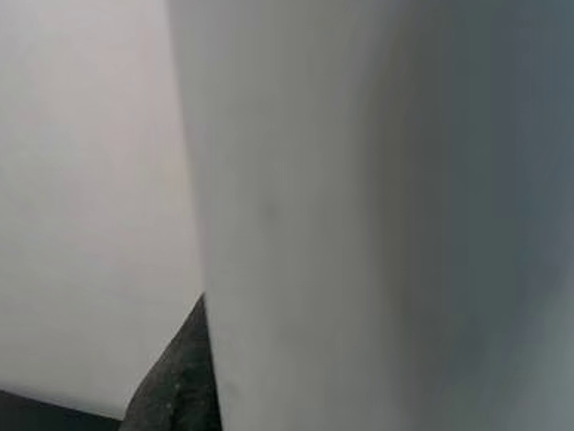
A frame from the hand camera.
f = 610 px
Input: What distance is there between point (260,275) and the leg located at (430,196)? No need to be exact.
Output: I'd say 0.02 m.
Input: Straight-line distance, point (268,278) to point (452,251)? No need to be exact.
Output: 0.02 m or so.
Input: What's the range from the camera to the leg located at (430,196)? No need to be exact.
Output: Its depth is about 0.06 m.
